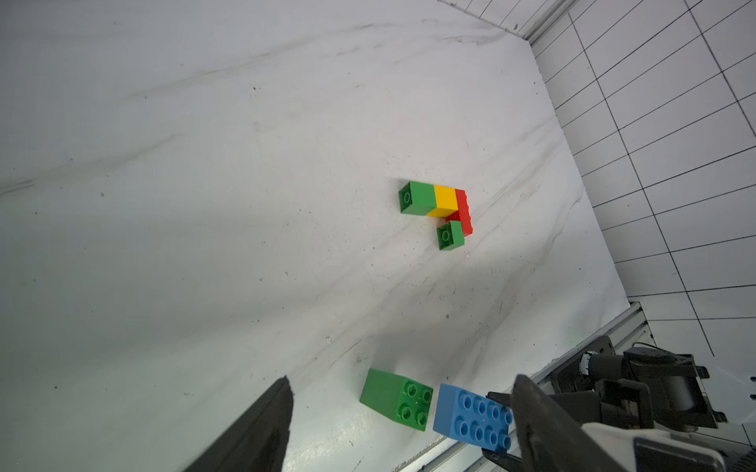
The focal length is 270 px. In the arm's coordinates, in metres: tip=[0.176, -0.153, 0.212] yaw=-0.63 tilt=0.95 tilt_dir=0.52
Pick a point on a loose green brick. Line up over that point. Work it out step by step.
Loose green brick: at (397, 398)
Where the gripper would land: (290, 361)
Offset right in the picture ~ 0.075 m
Offset up in the picture ~ -0.025 m
Picture right, in the arm's axes = (cos(yaw), sin(yaw)) = (cos(-0.63), sin(-0.63)) = (0.808, -0.589)
Picture up, in the arm's axes = (-sin(yaw), cos(yaw)) = (0.589, 0.808)
Move = offset right * picture right + offset up * picture up = 0.075 * (0.808, -0.589) + (-0.025) * (0.589, 0.808) = (0.046, -0.064) m
Target = tip + move = (0.176, -0.153) + (0.046, -0.064) = (0.222, -0.217) m
Length of the move = sqrt(0.046**2 + (-0.064)**2) = 0.079 m
Already lined up (within 0.02 m)? 0.079 >= 0.02, so no
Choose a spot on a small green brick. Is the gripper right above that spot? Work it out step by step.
Small green brick: at (450, 235)
Where the gripper would land: (290, 361)
Offset right in the picture ~ 0.187 m
Offset up in the picture ~ 0.145 m
Picture right, in the arm's axes = (cos(yaw), sin(yaw)) = (cos(-0.63), sin(-0.63)) = (0.808, -0.589)
Picture up, in the arm's axes = (-sin(yaw), cos(yaw)) = (0.589, 0.808)
Move = offset right * picture right + offset up * picture up = 0.187 * (0.808, -0.589) + 0.145 * (0.589, 0.808) = (0.237, 0.007) m
Target = tip + move = (0.176, -0.153) + (0.237, 0.007) = (0.413, -0.146) m
Length of the move = sqrt(0.237**2 + 0.007**2) = 0.237 m
Lined up (within 0.02 m)? 0.237 >= 0.02, so no
